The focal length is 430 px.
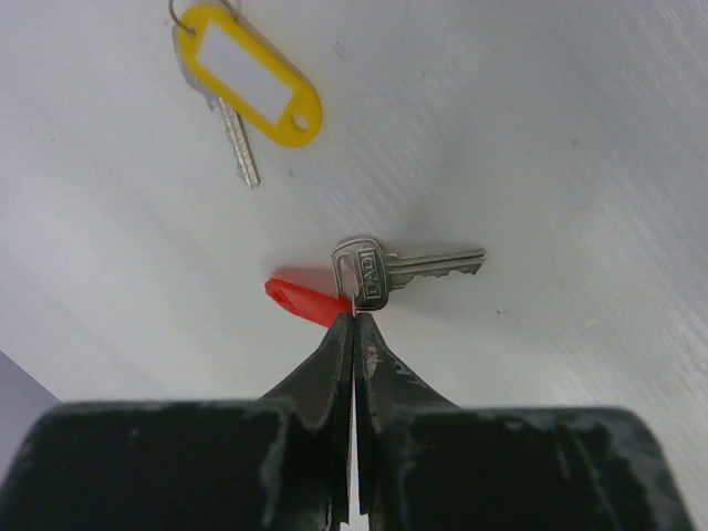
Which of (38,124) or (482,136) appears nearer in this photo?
(482,136)

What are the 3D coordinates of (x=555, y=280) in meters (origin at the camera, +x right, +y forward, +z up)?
(0.056, 0.124, -0.005)

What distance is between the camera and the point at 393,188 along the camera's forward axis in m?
0.129

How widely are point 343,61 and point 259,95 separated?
29 millimetres

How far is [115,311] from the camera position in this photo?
261mm

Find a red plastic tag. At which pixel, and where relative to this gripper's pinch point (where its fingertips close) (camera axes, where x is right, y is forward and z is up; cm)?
[314, 303], offset (-1.5, 1.6, 0.4)

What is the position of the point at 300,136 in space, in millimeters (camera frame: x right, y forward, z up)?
(-18, 130, 39)

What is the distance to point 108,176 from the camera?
18.5 cm

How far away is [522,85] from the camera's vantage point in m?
0.099

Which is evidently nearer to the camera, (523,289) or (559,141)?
(559,141)

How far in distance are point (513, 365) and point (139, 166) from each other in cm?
16.2

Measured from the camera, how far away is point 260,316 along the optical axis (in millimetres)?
198

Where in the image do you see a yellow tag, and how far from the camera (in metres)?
[252,75], 0.124 metres

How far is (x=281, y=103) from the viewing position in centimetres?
12.6

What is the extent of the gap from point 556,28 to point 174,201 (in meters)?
0.148

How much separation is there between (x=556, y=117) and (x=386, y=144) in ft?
0.145

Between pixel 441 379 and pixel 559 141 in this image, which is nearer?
pixel 559 141

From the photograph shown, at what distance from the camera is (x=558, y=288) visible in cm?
12.5

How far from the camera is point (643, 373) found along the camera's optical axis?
0.424 feet
